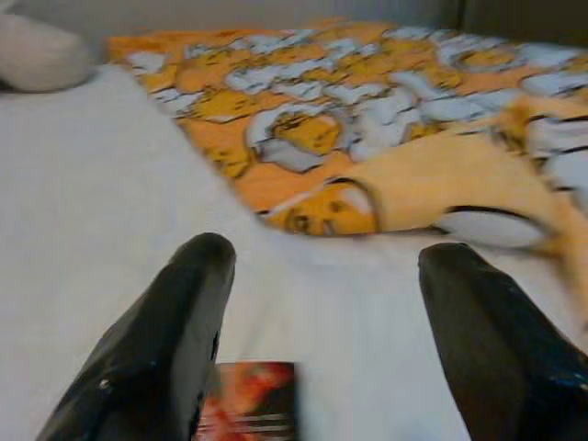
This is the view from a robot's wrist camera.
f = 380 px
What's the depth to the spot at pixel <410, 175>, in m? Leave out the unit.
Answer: 0.378
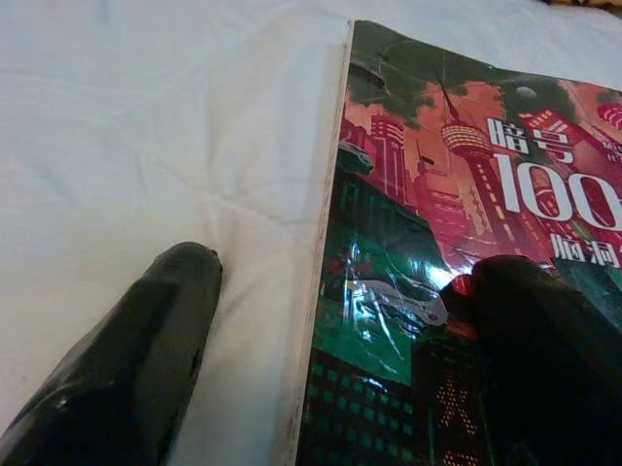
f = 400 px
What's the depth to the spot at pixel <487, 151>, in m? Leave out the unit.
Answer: 0.141
